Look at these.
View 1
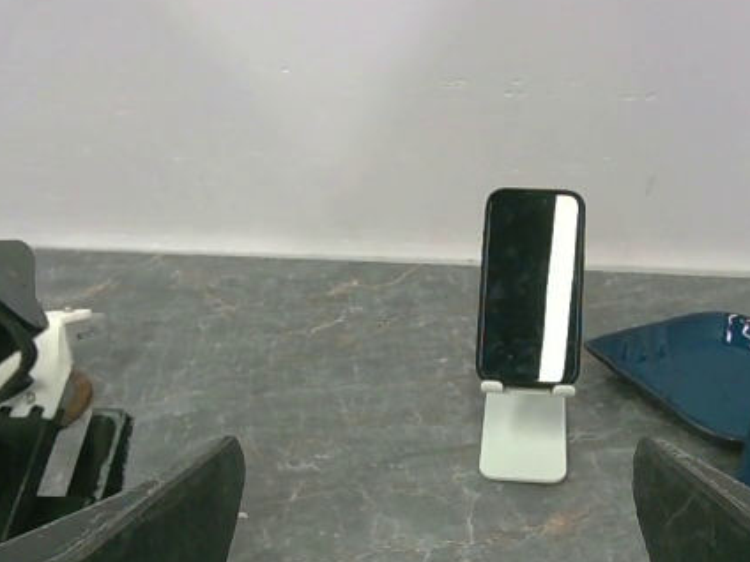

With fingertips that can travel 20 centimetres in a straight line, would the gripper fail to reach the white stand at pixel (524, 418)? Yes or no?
yes
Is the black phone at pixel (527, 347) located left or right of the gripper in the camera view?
right
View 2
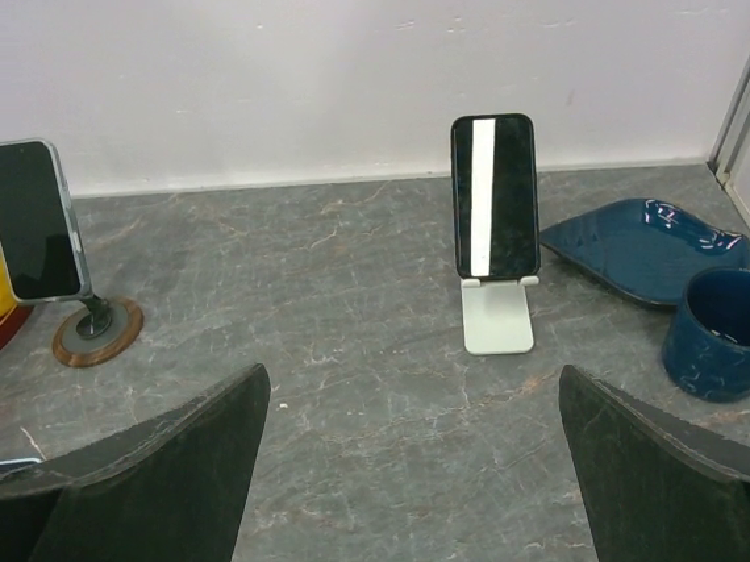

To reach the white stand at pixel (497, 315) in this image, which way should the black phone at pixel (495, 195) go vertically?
down
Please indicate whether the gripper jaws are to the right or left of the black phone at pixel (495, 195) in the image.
left
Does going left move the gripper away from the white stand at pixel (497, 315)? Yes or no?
yes
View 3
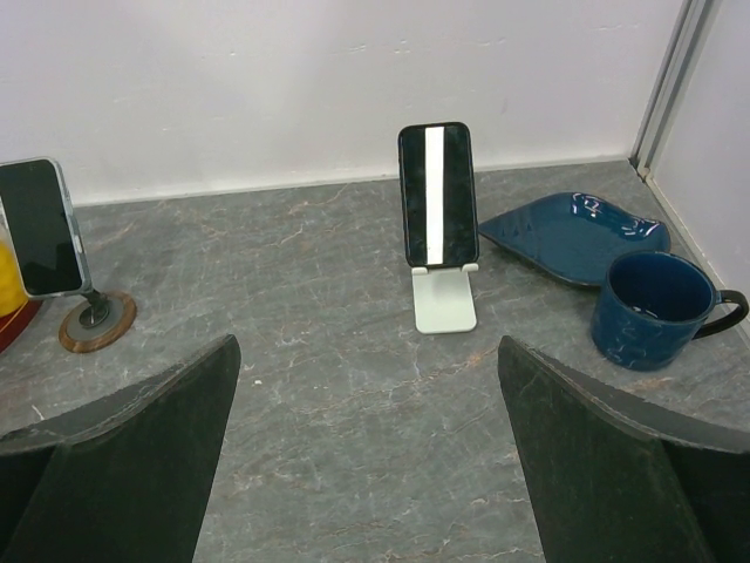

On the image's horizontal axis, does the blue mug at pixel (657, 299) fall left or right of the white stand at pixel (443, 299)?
right
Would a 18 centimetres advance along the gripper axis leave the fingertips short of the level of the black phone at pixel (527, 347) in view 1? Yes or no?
yes
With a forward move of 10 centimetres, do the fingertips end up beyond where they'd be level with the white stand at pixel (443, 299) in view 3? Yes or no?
no
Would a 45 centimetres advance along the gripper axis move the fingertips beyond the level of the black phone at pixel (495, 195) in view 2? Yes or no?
yes
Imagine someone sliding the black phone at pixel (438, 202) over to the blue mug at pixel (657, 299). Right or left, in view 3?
right
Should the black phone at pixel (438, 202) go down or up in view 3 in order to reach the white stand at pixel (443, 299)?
down
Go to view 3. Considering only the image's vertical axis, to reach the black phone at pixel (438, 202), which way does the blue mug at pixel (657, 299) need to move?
up
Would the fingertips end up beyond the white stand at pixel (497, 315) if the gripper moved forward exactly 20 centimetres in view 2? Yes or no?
no
